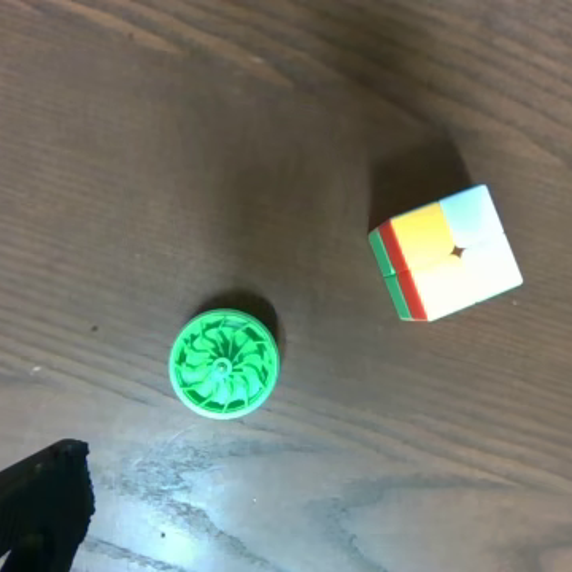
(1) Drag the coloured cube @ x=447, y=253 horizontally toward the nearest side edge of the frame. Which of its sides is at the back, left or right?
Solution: left
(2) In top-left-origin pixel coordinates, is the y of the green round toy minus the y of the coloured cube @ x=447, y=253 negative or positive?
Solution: positive
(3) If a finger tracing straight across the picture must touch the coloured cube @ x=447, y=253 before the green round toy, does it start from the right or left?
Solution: right
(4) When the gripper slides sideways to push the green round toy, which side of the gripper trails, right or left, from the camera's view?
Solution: right
